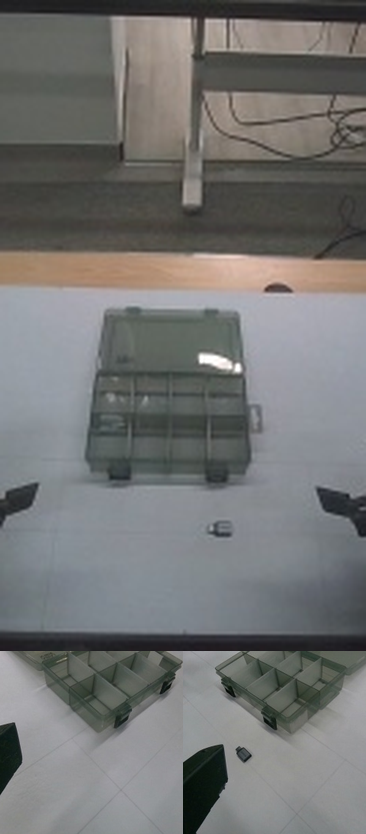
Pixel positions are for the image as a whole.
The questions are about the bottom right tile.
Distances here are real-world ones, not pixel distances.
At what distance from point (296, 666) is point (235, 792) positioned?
0.242 meters

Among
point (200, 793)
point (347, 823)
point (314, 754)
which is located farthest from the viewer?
point (314, 754)

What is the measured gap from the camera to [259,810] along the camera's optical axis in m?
0.206

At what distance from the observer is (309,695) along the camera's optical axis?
0.252 metres

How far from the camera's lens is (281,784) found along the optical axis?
216mm

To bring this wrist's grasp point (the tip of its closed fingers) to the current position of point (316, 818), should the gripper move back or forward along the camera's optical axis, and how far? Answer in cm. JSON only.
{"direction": "forward", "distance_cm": 7.4}

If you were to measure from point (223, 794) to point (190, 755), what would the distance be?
3.74 inches

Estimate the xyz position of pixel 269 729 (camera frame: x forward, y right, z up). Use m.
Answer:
(0.266, -0.007, 0.020)

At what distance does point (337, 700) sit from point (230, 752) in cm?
19.0

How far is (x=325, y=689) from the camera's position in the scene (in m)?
0.228

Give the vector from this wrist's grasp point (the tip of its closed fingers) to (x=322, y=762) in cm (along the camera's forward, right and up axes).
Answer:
(10.6, 4.3, -2.1)

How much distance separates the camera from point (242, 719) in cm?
29.0

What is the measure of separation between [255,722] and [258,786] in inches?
4.22

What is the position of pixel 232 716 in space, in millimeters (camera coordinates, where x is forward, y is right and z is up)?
(299, -72, 46)

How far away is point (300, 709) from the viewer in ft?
0.716

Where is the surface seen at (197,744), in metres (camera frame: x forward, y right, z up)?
(0.285, -0.125, -0.003)

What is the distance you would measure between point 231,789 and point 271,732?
0.100m

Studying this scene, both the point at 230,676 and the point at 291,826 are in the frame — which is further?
the point at 230,676

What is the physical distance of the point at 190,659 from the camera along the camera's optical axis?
43.4 centimetres

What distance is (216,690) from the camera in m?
0.347

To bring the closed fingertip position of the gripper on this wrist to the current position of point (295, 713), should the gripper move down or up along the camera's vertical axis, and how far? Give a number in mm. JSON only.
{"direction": "up", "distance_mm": 44}

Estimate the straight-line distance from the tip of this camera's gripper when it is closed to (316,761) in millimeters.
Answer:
117

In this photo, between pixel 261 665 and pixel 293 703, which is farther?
pixel 261 665

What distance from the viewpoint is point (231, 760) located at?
25.3 cm

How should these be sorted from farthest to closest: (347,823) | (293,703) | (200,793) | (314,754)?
(293,703) → (314,754) → (347,823) → (200,793)

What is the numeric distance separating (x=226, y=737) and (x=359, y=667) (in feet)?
0.883

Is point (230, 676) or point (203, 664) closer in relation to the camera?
point (230, 676)
